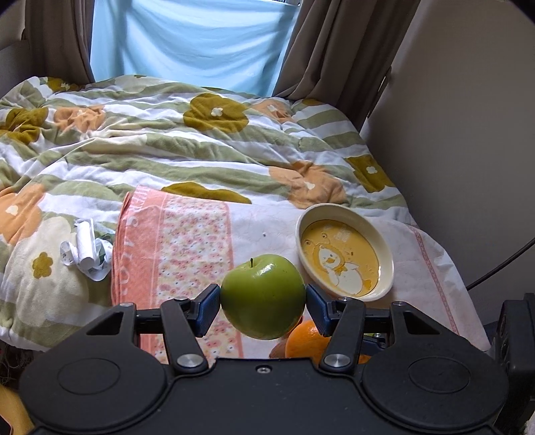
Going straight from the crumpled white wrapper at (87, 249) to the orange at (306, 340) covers 20 in.
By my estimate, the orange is 7 in from the camera.
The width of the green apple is 2 in.
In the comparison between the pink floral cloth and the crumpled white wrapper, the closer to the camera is the pink floral cloth.
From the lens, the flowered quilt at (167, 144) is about 29 in away.
